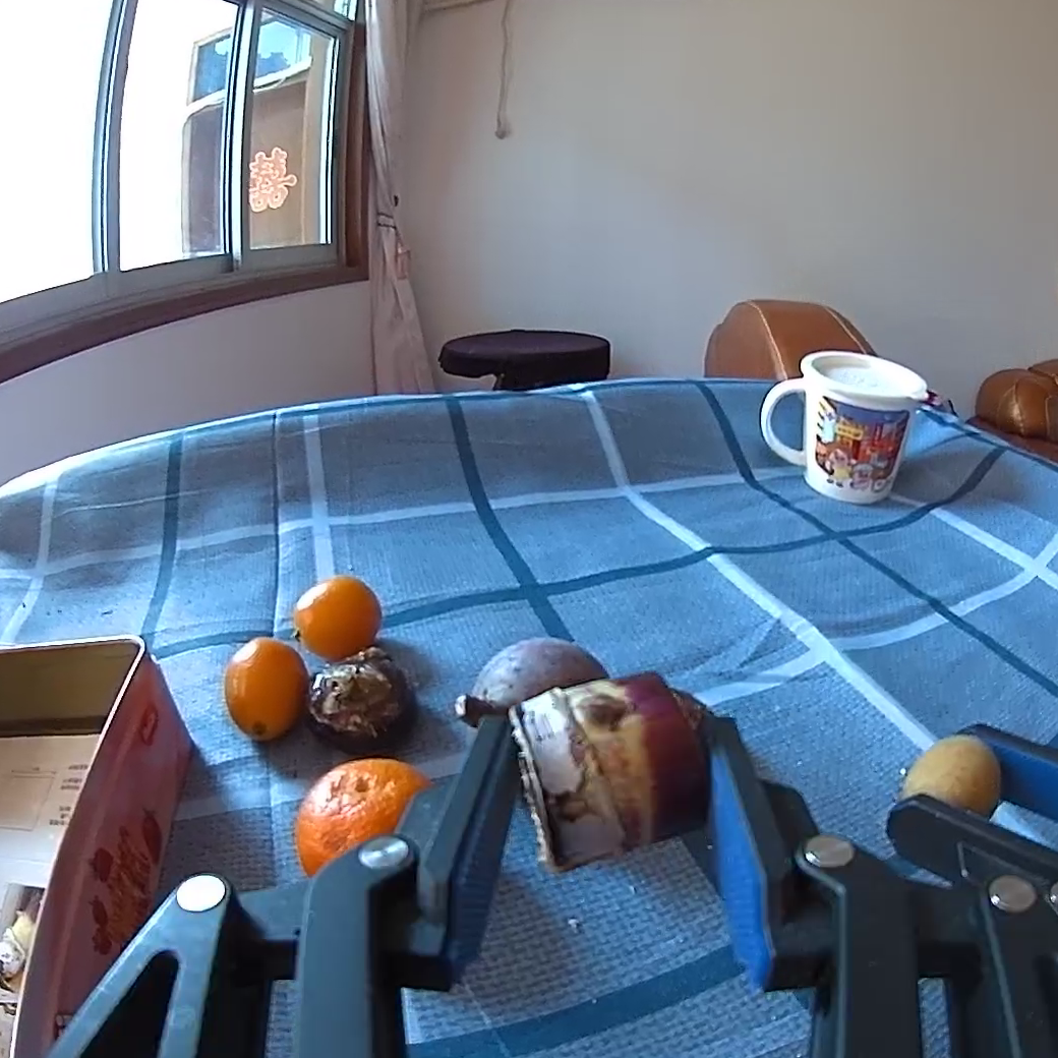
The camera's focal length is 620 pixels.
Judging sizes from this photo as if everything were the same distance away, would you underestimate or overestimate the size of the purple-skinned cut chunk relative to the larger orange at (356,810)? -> overestimate
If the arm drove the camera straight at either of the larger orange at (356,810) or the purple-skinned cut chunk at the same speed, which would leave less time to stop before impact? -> the purple-skinned cut chunk
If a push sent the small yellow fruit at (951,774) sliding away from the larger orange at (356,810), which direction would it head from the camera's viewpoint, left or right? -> right
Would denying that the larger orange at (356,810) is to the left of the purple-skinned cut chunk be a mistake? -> yes
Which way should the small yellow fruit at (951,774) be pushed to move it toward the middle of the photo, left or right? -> left
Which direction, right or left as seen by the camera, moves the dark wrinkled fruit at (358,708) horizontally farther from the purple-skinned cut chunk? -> left
